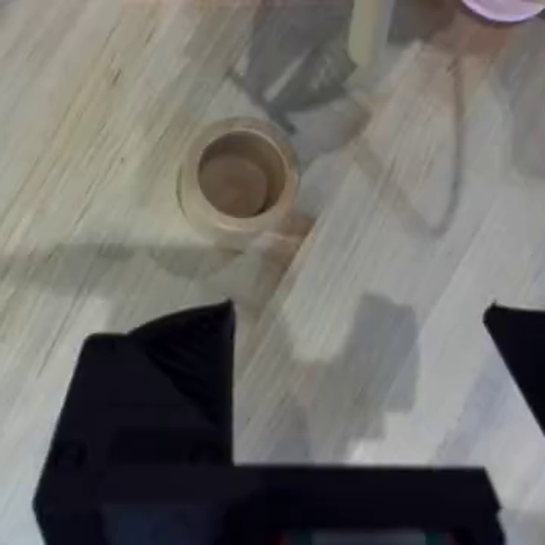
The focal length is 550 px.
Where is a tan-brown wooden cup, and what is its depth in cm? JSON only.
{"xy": [239, 168], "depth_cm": 32.1}
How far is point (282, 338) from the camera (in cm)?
33.1
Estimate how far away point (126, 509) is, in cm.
12.2
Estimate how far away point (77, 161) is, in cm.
32.2
